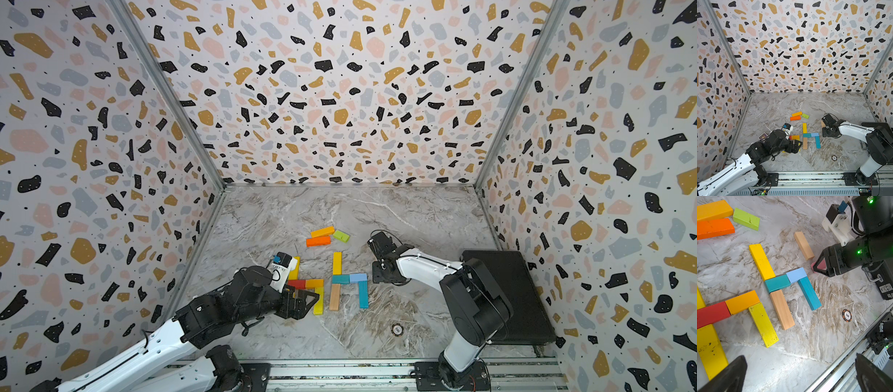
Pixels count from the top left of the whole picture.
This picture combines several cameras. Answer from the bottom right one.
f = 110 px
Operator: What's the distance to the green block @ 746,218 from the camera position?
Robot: about 0.299 metres
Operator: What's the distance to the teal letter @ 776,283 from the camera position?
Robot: about 0.276 metres
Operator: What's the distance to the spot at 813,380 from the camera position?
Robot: about 0.256 metres
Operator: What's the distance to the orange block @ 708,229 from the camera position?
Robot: about 0.255 metres
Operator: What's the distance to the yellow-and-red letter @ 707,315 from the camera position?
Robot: about 0.206 metres
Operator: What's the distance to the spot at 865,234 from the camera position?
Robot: about 0.219 metres
